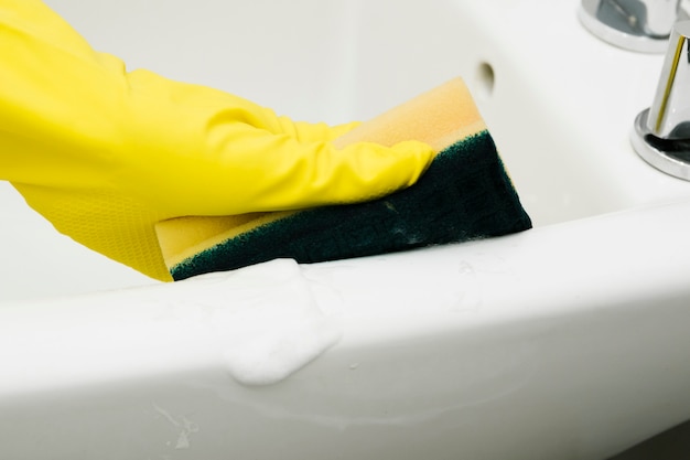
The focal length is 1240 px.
Report the depth value at the cleaning sponge at (380, 221).

46.0 cm

Sanity check: how long is the cleaning sponge at (380, 221) really?

13.0 cm

